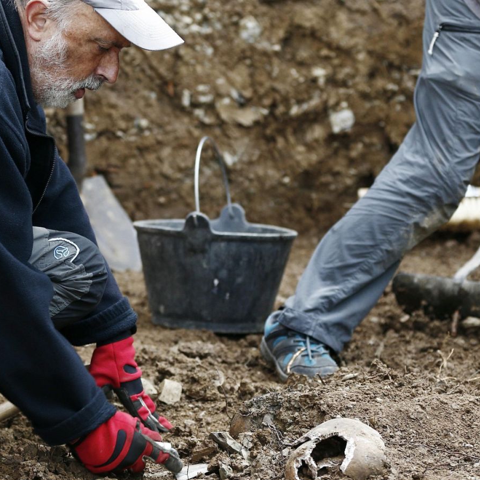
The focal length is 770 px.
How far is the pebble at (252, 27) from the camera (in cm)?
515.6
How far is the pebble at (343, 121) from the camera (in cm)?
523.0
